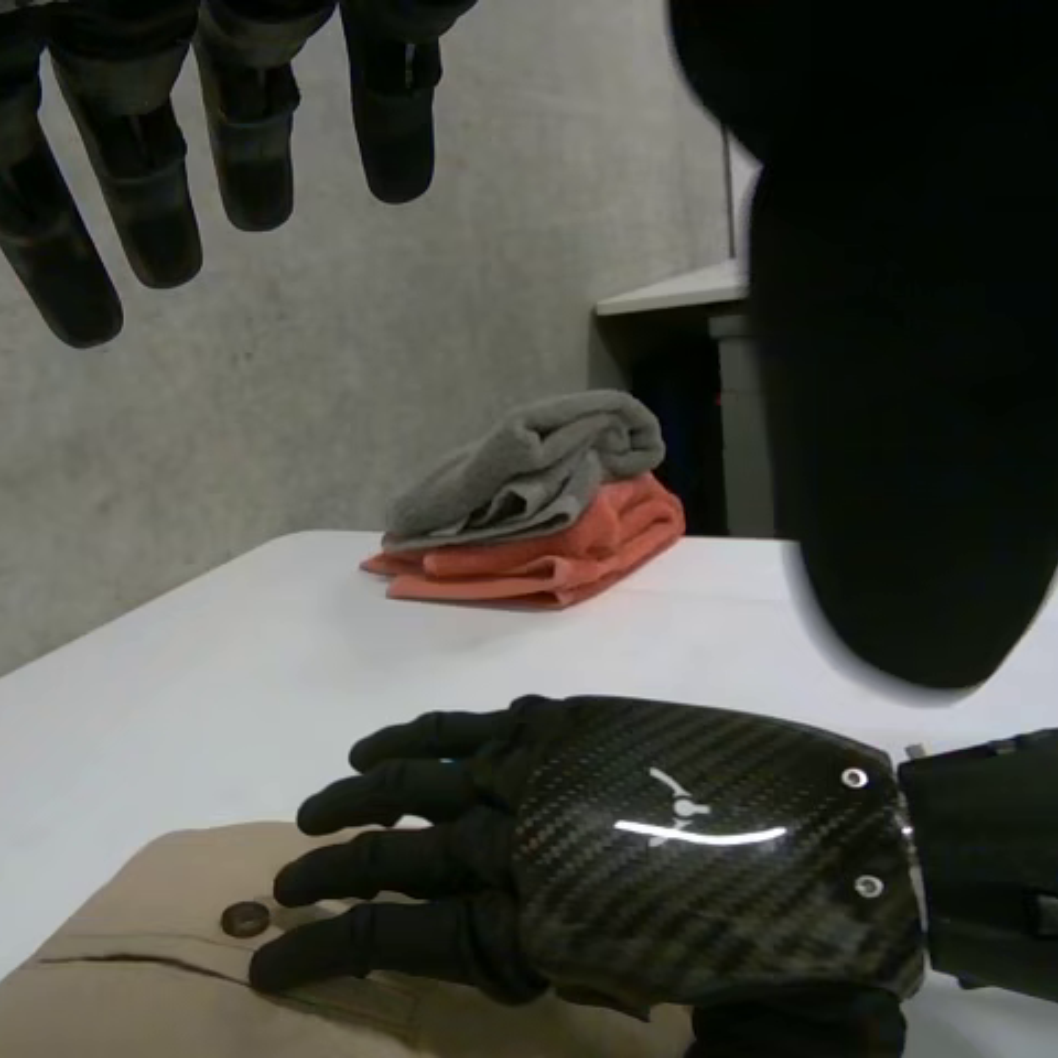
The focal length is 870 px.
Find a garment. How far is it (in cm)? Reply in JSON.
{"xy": [633, 519], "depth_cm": 69.7}
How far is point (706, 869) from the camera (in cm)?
20.0
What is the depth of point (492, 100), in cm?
137.8
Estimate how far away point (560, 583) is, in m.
0.643
